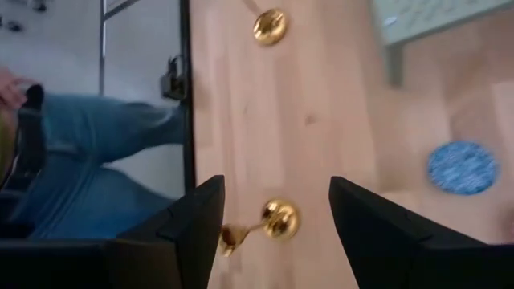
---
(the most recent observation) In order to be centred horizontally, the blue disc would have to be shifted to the left.
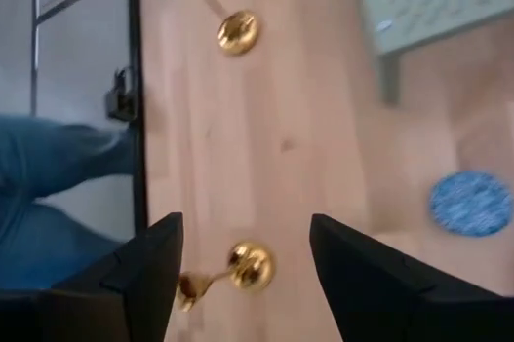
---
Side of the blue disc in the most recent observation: right.
